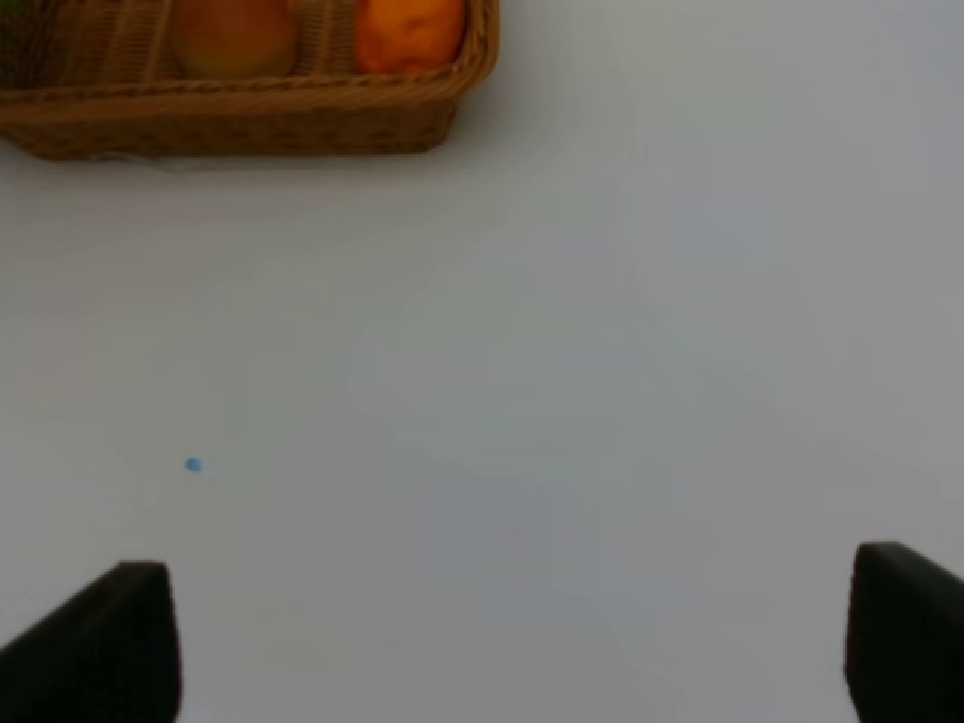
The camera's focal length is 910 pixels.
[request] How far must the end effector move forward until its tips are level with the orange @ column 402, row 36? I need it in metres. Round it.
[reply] 0.37
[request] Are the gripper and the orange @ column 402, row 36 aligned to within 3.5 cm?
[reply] no
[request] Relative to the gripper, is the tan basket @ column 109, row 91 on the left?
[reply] yes
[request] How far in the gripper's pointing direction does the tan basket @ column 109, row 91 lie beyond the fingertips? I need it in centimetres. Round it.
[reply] 35
